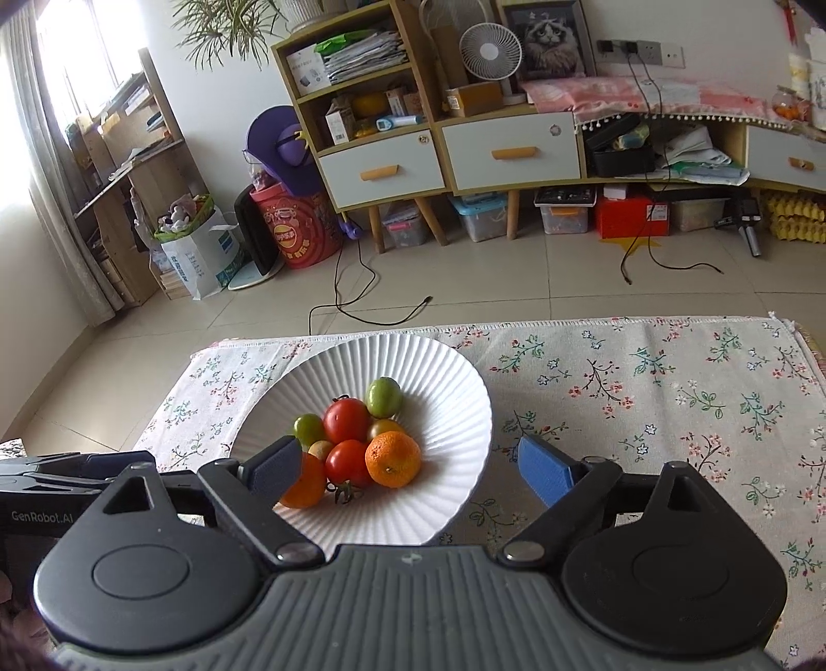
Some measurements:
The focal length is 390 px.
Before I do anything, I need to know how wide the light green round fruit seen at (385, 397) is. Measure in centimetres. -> Probably around 2.8 cm.
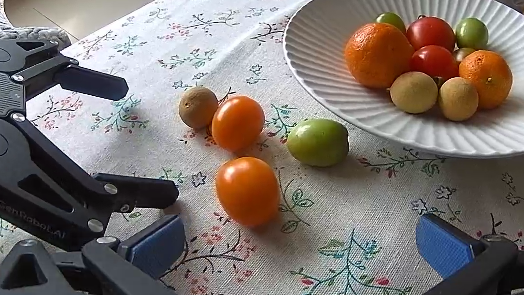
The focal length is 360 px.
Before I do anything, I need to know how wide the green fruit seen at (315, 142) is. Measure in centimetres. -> Probably around 3.4 cm.
